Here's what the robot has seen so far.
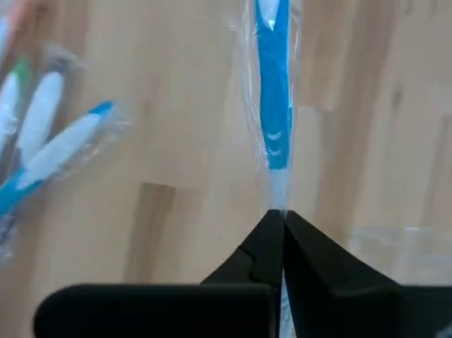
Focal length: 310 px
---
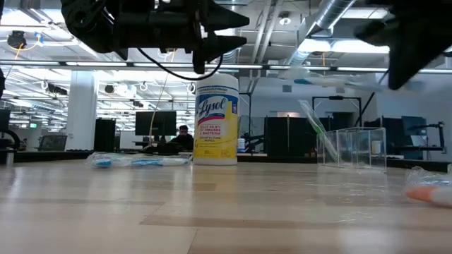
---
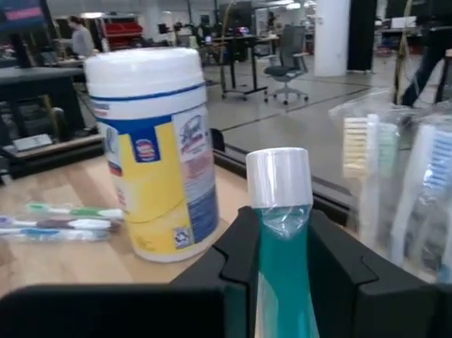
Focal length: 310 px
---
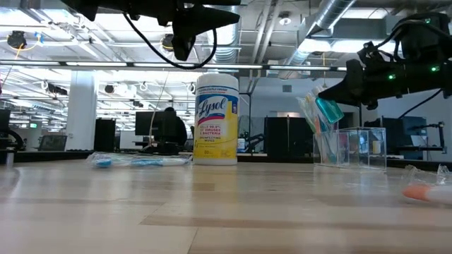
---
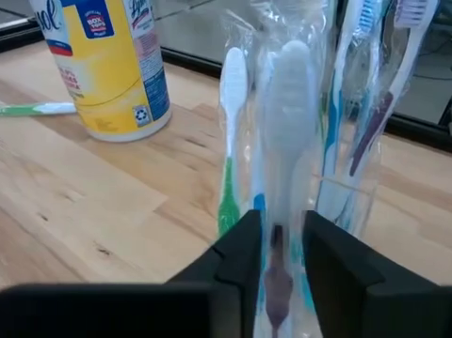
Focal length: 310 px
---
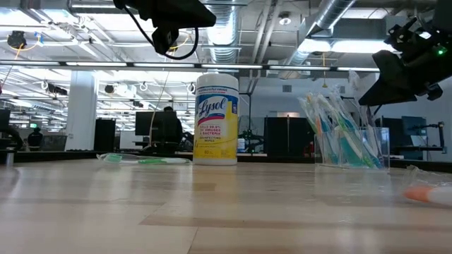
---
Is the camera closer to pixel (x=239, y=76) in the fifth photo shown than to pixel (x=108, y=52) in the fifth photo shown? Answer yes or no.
yes
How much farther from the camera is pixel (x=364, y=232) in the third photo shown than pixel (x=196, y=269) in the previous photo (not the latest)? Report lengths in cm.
7.5 centimeters
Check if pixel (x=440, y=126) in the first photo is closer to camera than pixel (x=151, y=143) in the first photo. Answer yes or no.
no
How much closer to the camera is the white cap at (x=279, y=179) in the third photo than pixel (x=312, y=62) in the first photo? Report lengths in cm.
13.2 centimeters
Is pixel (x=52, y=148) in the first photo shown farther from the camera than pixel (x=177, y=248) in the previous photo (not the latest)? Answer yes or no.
no
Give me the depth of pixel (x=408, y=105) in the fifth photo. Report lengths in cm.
roughly 203.2 centimeters
